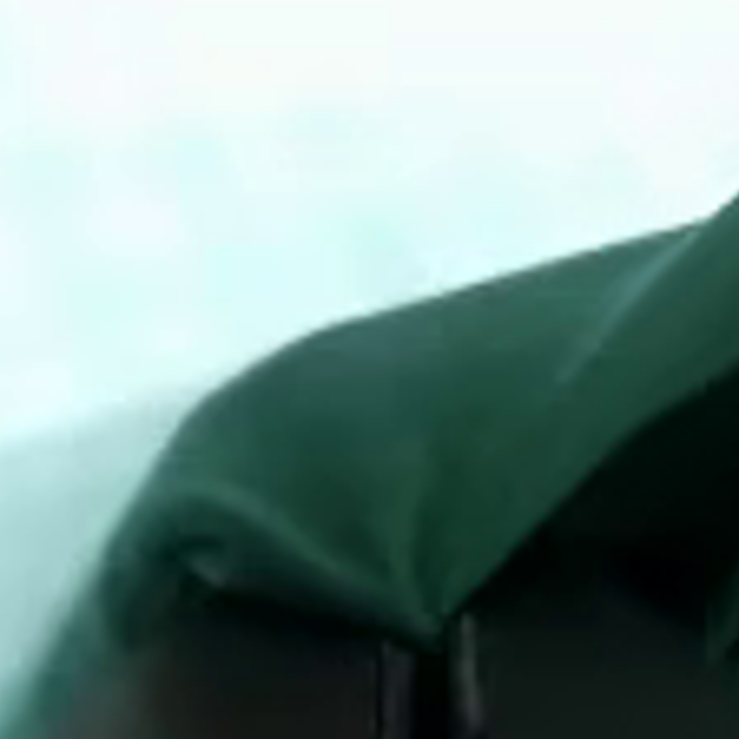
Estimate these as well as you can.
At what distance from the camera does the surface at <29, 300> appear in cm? ~73 centimetres
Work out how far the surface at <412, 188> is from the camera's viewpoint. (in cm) ~82 centimetres
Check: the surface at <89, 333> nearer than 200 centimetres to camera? Yes
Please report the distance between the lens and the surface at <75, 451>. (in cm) ~70 centimetres
